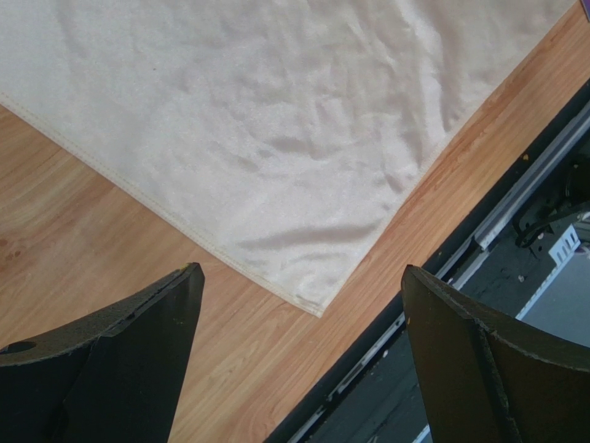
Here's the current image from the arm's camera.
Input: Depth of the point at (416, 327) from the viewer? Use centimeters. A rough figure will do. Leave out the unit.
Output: 13
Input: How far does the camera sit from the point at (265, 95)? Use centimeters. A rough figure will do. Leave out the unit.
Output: 32
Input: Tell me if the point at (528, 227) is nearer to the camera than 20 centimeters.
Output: no
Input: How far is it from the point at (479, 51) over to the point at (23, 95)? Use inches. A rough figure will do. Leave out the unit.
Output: 15
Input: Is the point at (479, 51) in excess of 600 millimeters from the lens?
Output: no
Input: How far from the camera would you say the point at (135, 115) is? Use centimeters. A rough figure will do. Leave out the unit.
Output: 29
